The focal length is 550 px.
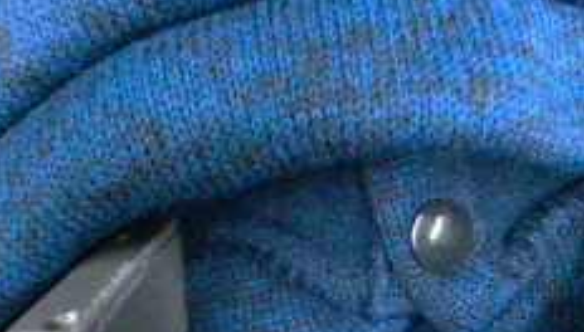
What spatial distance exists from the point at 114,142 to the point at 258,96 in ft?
0.06

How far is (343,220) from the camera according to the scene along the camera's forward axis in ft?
0.30

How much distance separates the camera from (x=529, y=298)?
0.09m

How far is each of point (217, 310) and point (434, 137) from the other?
47 millimetres

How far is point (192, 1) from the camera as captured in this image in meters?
0.07

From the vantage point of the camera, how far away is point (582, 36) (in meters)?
0.08

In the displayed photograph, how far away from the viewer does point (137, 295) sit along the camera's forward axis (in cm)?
7.4

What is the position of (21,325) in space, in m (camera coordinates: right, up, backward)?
(-0.031, -0.018, -0.064)

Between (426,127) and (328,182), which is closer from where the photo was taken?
(426,127)

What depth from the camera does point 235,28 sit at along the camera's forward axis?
7.4 cm

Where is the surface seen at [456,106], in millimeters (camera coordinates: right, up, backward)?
(21, 8, -70)

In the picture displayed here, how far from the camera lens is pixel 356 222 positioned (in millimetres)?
90

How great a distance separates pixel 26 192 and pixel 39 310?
0.02 metres

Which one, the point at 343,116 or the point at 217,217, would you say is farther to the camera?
the point at 217,217

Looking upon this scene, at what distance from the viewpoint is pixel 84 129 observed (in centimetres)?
7.4

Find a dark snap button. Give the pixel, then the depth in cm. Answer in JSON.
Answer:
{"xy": [441, 232], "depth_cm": 8.5}
